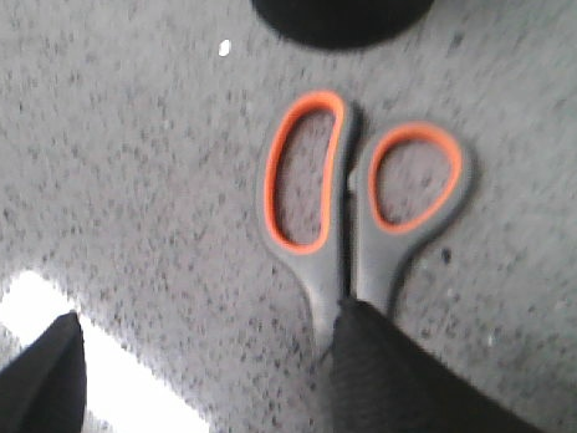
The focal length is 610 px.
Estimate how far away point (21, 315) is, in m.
0.243
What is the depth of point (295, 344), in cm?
21.9
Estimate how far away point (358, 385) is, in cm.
10.1
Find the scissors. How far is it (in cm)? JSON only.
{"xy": [381, 245], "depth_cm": 21.4}
